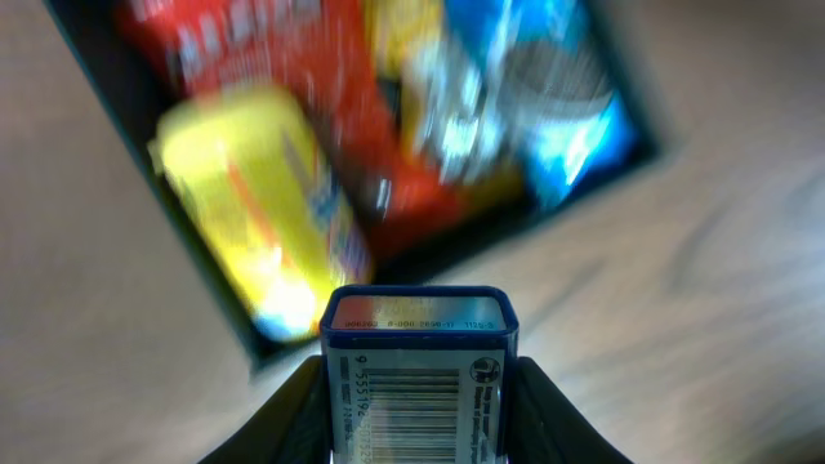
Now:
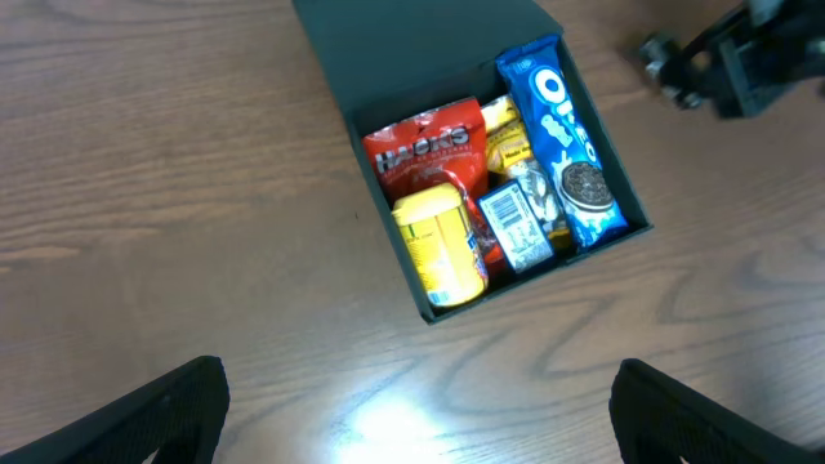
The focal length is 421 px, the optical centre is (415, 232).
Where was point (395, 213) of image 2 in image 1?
[160, 169]
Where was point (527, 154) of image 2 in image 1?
[440, 26]
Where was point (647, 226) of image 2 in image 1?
[665, 158]
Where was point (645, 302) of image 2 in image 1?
[643, 271]
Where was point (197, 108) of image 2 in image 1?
out of view
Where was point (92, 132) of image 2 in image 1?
out of view
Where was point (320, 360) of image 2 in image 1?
[126, 406]
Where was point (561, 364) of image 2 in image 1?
hidden
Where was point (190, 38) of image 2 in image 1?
out of view
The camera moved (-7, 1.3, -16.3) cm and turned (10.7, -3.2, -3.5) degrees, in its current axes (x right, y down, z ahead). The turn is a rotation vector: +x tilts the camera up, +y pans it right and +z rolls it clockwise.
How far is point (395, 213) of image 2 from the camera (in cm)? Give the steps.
Match in image 1: (160, 169)
Lens distortion: small
With the camera's turn undone = (160, 169) rotated by (-10.7, 3.2, 3.5) degrees = (196, 235)
Parallax in x = 196 − 395 = -199 px
Pixels from centre = 196 − 415 = -219 px
Depth = (focal length × move right − pixels from centre × move ahead) ÷ parallax = (421 × (-7) − (-219) × (-16.3)) ÷ (-199) = (-2947 − 3569.7) ÷ (-199) = -6516.7 ÷ (-199) = 32.7 cm
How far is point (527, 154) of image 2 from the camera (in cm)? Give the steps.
Match in image 1: (440, 26)
Lens distortion: small
With the camera's turn undone = (440, 26) rotated by (-10.7, 3.2, 3.5) degrees = (471, 118)
Parallax in x = 471 − 527 = -56 px
Pixels from centre = 471 − 415 = 56 px
Depth = (focal length × move right − pixels from centre × move ahead) ÷ parallax = (421 × (-7) − 56 × (-16.3)) ÷ (-56) = (-2947 − (-912.8)) ÷ (-56) = -2034.2 ÷ (-56) = 36.3 cm
